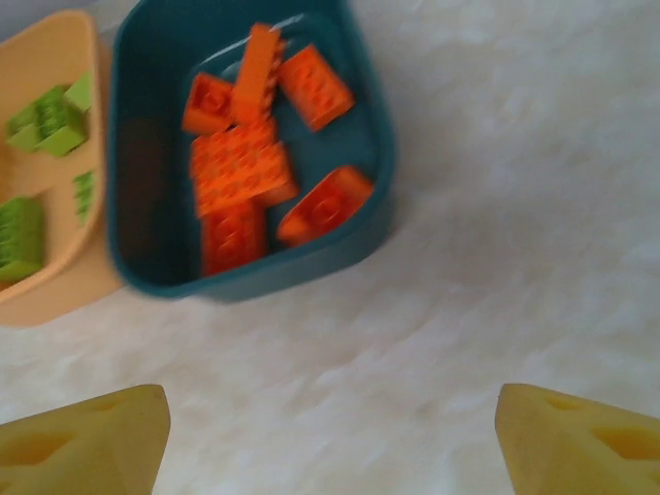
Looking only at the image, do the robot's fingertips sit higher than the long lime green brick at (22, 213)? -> no
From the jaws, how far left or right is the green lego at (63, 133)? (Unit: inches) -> 8.9in to the left
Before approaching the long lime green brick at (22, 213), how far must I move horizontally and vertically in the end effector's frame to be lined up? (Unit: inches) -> 9.7in to the left; 1.6in down
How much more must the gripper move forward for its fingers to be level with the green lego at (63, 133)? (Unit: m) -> 0.283m
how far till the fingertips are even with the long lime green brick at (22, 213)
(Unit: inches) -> 9.3in
